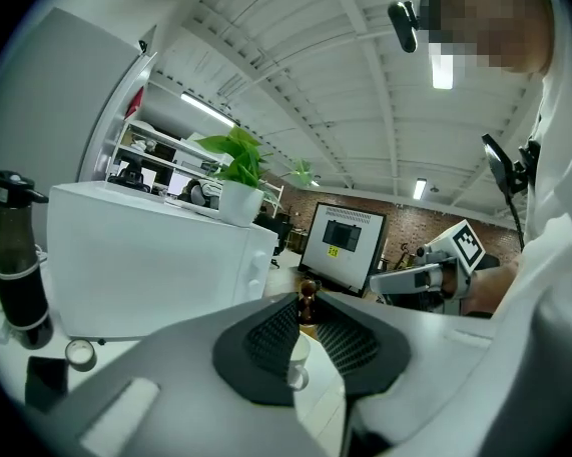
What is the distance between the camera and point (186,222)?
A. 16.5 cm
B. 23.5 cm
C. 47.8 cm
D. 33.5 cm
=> B
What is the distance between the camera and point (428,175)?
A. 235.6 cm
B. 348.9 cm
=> A
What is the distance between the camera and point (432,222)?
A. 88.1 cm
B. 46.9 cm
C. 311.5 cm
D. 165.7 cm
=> C
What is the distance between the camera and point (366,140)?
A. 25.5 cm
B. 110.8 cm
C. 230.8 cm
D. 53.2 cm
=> C
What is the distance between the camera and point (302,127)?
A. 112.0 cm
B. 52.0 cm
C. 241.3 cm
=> C
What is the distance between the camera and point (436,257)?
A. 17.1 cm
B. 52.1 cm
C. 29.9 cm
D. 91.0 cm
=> A
